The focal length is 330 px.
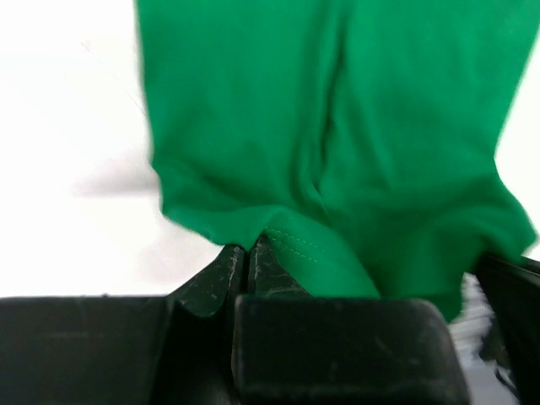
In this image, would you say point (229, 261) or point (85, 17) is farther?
point (85, 17)

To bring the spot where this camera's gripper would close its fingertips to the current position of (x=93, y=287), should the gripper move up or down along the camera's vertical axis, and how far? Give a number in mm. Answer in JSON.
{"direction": "down", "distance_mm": 38}

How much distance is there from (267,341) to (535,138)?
0.944 ft

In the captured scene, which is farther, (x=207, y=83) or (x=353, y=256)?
(x=353, y=256)

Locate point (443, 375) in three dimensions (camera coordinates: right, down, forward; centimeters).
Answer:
(1.7, 1.6, 3.0)

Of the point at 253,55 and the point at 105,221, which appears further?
the point at 105,221

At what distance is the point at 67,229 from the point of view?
0.651ft

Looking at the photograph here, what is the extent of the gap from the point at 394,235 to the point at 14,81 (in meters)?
0.23

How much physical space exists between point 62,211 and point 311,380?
203 millimetres

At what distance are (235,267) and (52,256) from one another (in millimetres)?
159

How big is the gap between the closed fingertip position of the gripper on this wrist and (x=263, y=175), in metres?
0.06

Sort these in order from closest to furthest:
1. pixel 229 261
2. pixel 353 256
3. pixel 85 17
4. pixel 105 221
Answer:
1. pixel 229 261
2. pixel 85 17
3. pixel 105 221
4. pixel 353 256

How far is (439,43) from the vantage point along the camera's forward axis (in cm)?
18.3

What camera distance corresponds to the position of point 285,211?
0.21 meters

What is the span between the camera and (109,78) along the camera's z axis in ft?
0.54

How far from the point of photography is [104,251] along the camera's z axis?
210 mm

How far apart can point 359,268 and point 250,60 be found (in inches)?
5.77

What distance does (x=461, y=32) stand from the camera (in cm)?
18.3

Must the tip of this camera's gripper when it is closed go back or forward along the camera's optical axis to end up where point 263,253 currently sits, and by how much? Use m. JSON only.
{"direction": "back", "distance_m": 0.032}

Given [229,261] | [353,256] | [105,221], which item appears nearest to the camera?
[229,261]

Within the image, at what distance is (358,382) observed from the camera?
0.098 ft

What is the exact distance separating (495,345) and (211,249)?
1.122ft

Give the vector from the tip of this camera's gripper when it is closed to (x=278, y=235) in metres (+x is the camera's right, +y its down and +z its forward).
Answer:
(0.014, 0.002, 0.059)

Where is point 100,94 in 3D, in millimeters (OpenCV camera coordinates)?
(-83, -56, 167)

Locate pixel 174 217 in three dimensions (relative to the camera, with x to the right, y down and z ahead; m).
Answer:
(-0.052, 0.007, 0.192)

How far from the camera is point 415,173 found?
0.21 m

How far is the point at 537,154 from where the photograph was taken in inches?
9.56
